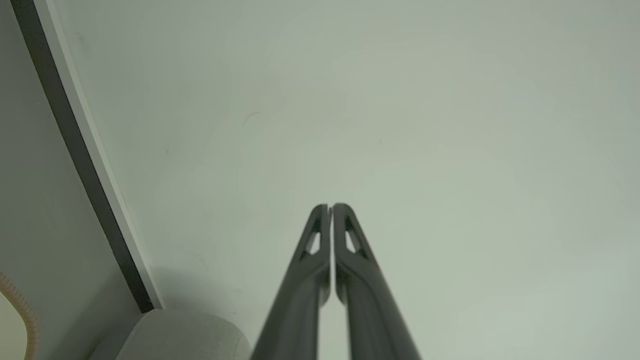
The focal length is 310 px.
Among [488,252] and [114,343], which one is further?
[488,252]

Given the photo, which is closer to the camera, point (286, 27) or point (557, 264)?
point (286, 27)

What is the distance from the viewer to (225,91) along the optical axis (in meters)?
0.55

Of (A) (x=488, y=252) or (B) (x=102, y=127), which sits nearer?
(B) (x=102, y=127)

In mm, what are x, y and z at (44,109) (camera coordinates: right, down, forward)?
(-501, -130, 548)

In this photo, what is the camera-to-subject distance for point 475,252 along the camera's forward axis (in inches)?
28.42

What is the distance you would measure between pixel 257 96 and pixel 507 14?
1.435 ft

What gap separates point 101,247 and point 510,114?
0.91m

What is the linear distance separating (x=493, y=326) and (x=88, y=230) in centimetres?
105.5

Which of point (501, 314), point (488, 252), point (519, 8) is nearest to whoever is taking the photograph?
point (519, 8)

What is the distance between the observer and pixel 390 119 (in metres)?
0.58

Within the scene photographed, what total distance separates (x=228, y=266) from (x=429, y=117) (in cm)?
57.5

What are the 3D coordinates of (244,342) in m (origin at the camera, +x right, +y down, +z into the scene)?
(-0.173, 0.374, 0.691)

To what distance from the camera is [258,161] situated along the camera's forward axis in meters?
0.62

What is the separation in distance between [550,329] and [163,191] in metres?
1.08

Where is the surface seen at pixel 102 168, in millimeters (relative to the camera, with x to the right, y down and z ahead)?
(-444, -25, 621)

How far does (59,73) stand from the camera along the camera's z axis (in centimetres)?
53.2

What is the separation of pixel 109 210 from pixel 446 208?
743 mm

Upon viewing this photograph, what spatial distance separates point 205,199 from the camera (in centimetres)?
66.6

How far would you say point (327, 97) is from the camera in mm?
557

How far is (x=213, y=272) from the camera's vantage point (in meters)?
0.77

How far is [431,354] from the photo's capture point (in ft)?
2.95

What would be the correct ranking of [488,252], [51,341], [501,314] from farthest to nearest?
[501,314] → [488,252] → [51,341]
